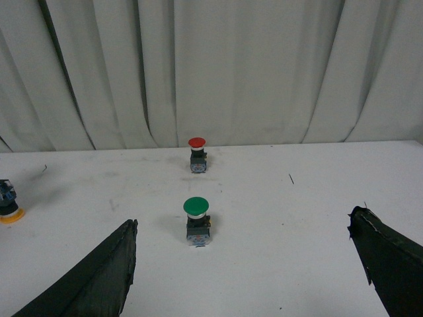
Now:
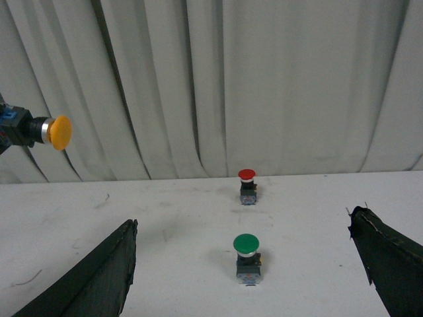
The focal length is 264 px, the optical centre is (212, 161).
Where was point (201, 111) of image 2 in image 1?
[150, 76]
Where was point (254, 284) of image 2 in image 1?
[204, 245]
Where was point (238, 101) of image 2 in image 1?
[189, 67]
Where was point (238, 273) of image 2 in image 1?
[188, 235]
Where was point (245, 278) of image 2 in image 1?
[195, 240]
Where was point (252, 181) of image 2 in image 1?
[202, 149]
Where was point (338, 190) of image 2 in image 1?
[282, 159]
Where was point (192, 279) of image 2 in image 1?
[142, 245]
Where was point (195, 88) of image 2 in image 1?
[144, 50]
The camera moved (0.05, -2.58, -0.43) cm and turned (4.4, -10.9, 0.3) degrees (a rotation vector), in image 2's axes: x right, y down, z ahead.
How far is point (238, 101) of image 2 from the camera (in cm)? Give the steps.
In image 1: (189, 67)
Lens distortion: small
Corrected for the turn = (189, 67) rotated by (-4.4, 10.9, -0.3) degrees = (239, 89)
Parallax in y = 89 - 101 = -12 px
Pixels from centre = 89 - 161 = -72 px
Depth = (focal length * move down - pixels from centre * move ahead) / parallax = (264 * (-2.58) - (-72) * (-0.43)) / (-12) = (-681.12 - 30.96) / (-12) = -712.08 / (-12) = 59.3 cm
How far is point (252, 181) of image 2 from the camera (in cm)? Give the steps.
In image 1: (202, 149)
Lens distortion: small
Corrected for the turn = (202, 149) rotated by (-4.4, 10.9, -0.3) degrees = (253, 169)
Parallax in y = 169 - 181 = -12 px
Pixels from centre = 169 - 161 = 8 px
Depth = (focal length * move down - pixels from centre * move ahead) / parallax = (264 * (-2.58) - 8 * (-0.43)) / (-12) = (-681.12 - (-3.44)) / (-12) = -677.68 / (-12) = 56.5 cm
